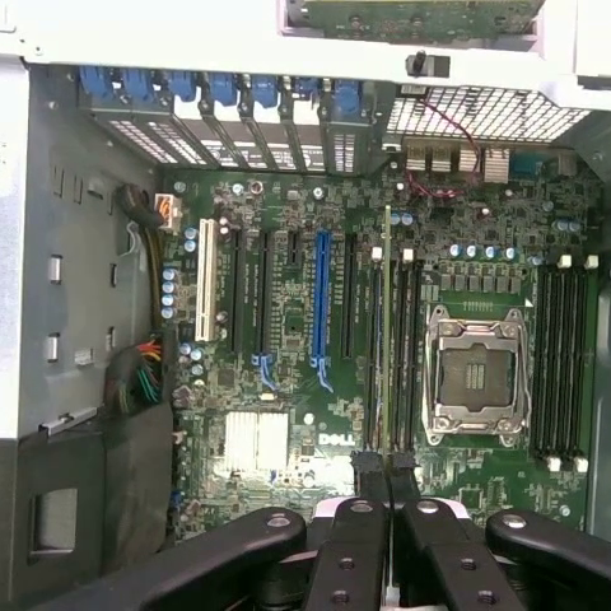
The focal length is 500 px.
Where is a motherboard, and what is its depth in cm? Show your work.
Position in the image: (351, 315)
Endpoints: (180, 354), (593, 342)
Size in pixels = √((593 − 180)² + (354 − 342)²) = 413 px
Real size ≈ 30.5 cm
Distance = focal length × real size / size in pixels = 500 × 30.5 / 413 = 36.9 cm
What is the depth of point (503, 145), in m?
0.339
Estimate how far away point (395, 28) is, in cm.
33.6
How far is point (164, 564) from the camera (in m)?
0.083
